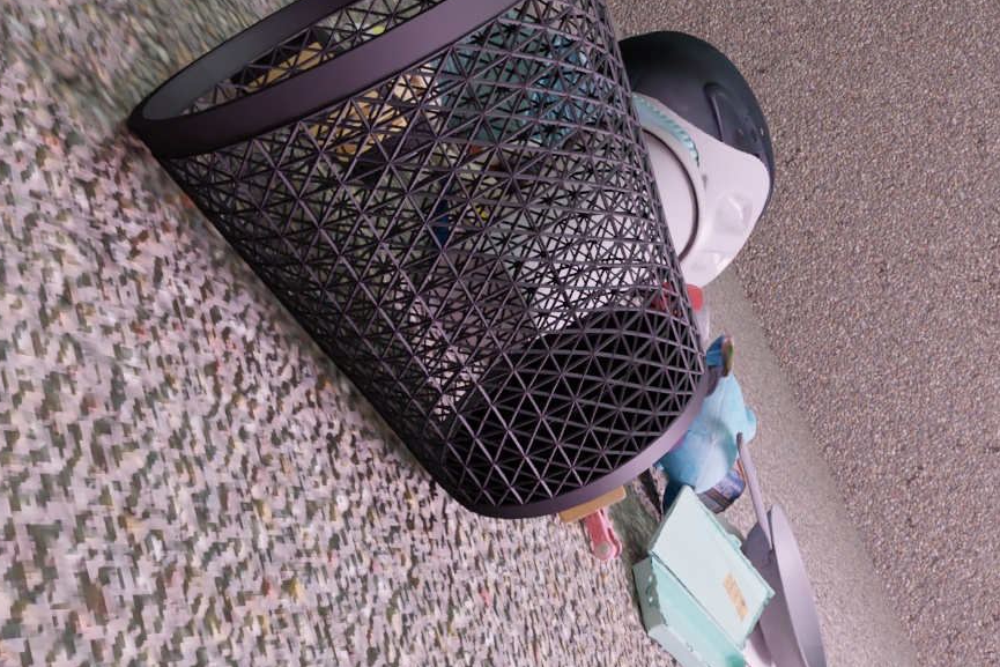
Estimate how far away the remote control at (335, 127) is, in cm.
63.7
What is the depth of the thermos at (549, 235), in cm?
75.6
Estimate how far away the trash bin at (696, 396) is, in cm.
88.7
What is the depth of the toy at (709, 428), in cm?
103.3
